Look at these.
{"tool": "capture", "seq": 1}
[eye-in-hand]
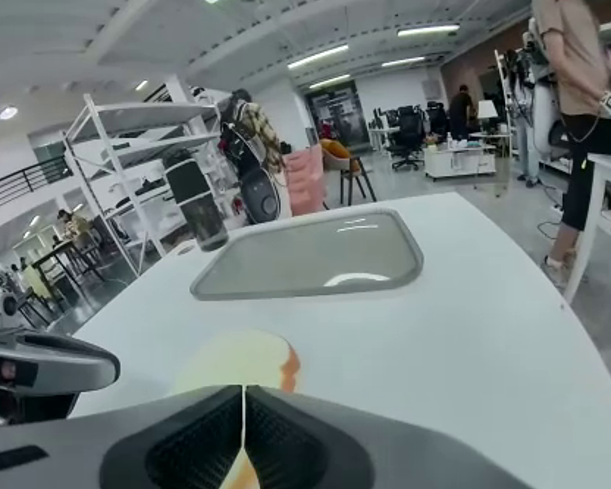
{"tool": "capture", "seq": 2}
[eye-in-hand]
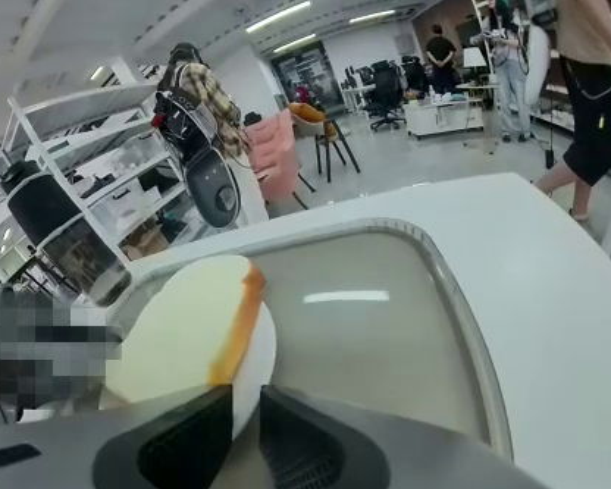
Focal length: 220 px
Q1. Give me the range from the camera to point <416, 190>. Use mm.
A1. 258

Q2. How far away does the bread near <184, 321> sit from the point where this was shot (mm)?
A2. 121

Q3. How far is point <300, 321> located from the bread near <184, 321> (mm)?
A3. 79

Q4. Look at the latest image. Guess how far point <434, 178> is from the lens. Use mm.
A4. 1994

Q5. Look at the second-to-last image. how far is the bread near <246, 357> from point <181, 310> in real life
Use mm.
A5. 212

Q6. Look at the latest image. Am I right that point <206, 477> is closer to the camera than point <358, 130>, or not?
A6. yep

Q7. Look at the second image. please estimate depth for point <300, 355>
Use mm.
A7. 128

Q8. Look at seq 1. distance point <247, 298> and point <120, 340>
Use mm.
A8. 243

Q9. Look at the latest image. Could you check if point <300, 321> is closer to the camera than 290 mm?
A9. yep

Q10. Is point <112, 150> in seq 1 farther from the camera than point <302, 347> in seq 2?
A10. yep

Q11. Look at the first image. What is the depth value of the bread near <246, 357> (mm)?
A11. 170

